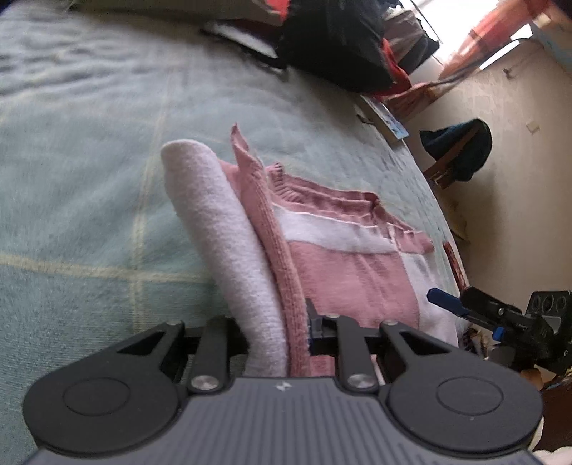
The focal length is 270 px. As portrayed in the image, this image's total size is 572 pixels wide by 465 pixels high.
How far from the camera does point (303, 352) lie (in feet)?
0.315

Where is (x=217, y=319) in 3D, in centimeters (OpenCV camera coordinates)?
(-2.6, 3.1, 9.8)

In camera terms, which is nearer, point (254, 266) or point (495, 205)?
point (254, 266)

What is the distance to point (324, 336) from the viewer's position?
0.323ft

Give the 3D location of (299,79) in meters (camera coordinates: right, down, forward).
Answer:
(0.036, -0.363, 0.519)

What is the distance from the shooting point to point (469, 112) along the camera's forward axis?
57.12 inches

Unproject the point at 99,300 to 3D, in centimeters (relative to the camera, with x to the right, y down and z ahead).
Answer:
(-11.1, 3.6, 12.9)

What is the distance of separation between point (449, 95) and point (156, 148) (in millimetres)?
2235

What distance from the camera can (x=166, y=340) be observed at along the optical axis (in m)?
0.078

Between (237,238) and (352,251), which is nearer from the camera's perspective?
(237,238)

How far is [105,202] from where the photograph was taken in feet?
0.517

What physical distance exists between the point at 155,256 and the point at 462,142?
60.54 inches

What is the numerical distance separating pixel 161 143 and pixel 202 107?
9.1 cm

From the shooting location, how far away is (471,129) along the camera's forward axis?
1076 mm

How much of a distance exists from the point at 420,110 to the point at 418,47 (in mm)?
556

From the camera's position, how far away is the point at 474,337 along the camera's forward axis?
132.6 centimetres

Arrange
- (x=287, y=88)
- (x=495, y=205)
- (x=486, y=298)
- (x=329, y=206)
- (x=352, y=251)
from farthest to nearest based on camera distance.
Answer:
(x=495, y=205) > (x=287, y=88) > (x=329, y=206) > (x=352, y=251) > (x=486, y=298)

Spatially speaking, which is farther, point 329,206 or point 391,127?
point 391,127

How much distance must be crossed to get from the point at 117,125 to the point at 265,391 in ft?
0.797

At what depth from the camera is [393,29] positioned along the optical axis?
1.416 meters

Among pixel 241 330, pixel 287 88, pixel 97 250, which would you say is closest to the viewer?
pixel 241 330

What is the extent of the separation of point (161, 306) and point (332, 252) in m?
0.162

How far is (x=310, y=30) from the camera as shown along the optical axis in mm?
463
